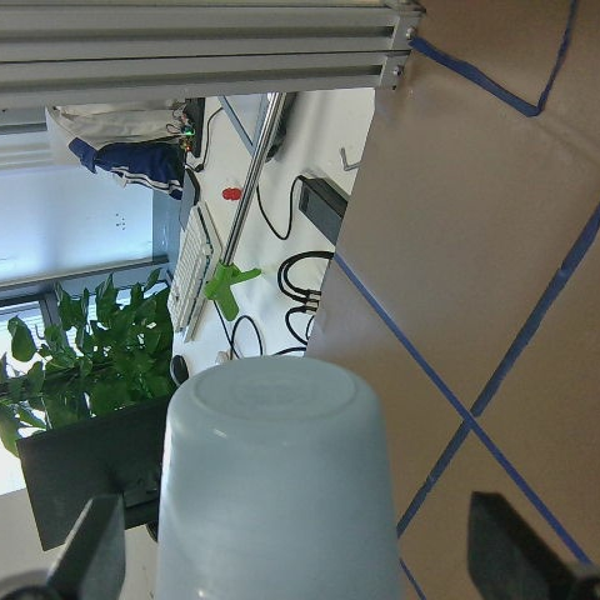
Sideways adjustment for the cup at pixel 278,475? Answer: 0.5 cm to the left
